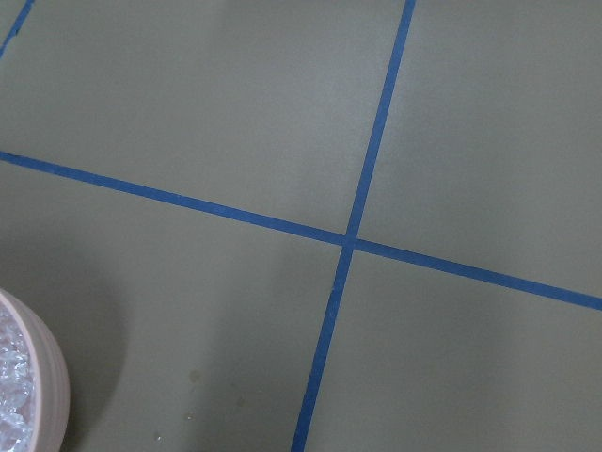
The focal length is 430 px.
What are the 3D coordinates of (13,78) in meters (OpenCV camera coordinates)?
(-0.298, -0.151, 0.447)

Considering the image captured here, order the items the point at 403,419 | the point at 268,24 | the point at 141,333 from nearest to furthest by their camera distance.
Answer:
the point at 403,419 → the point at 141,333 → the point at 268,24

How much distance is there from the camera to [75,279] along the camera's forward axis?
0.383 meters

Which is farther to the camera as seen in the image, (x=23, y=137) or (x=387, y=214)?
(x=23, y=137)

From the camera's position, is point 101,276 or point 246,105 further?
point 246,105

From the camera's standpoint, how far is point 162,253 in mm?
386

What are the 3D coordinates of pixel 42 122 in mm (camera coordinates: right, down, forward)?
(-257, -101, 430)

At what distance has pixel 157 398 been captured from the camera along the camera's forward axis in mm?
352

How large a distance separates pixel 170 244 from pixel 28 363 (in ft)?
0.455

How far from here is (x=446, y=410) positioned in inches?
13.36

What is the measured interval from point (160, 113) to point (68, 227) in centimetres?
13.7

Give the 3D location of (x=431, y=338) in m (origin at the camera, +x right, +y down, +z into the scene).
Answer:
(0.105, 0.093, 0.355)

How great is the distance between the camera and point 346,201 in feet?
1.281

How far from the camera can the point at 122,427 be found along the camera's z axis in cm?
34.7

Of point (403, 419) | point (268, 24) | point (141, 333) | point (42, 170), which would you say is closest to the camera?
point (403, 419)

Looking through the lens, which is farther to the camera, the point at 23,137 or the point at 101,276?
the point at 23,137

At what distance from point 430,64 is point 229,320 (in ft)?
1.010

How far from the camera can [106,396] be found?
13.95 inches

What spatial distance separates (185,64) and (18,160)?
187 millimetres

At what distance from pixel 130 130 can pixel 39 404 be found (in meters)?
0.257

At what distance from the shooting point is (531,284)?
36.3 centimetres

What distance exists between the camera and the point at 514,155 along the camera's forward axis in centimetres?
39.5

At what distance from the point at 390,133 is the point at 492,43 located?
142mm
